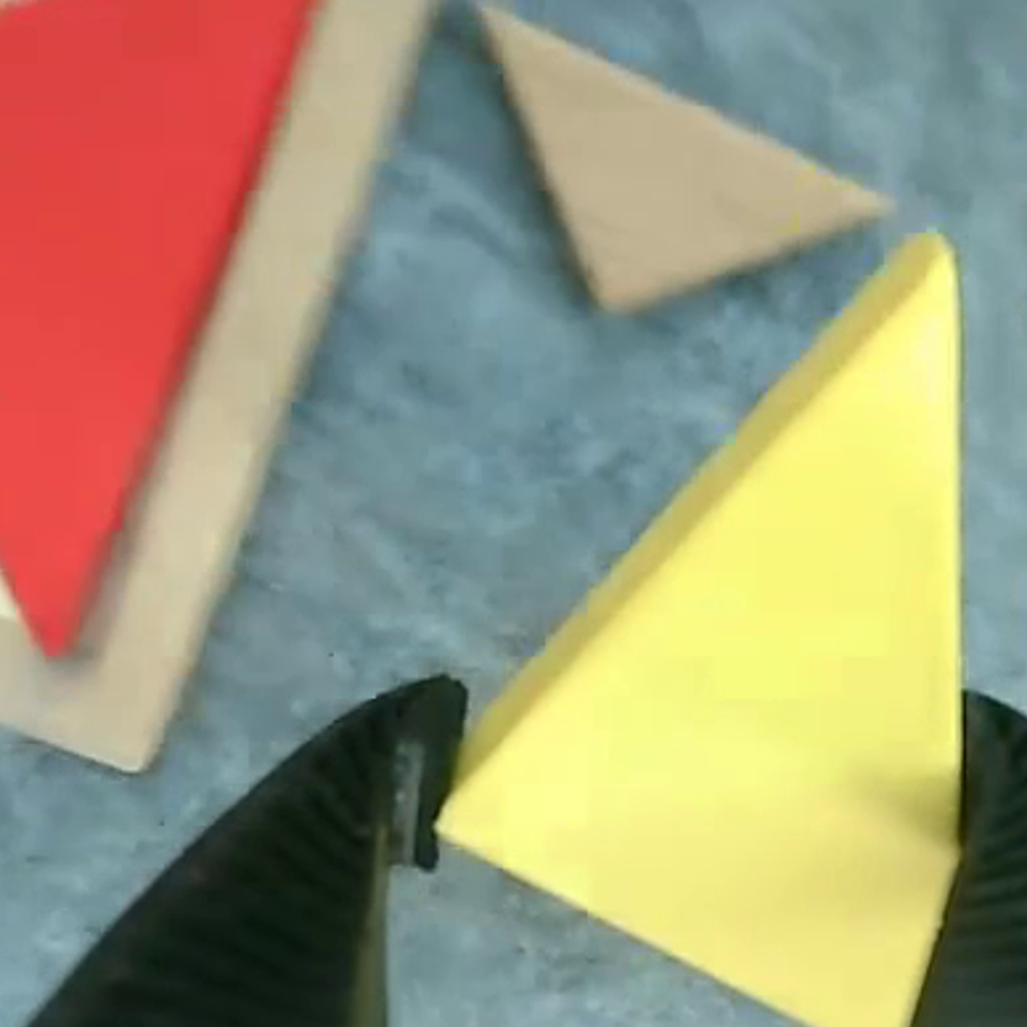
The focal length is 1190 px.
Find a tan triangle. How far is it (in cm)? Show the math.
Pixel: (655, 181)
Endpoints: (588, 293), (685, 95)
Size in the image = sqrt((685 - 588)^2 + (293 - 95)^2) = 220 px
True size: about 2.3 cm
Distance from the camera = focal length * true size / size in the image = 1190 * 2.3 / 220 = 12.4 cm
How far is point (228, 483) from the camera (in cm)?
13.8
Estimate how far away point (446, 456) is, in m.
0.14
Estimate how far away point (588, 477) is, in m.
0.14
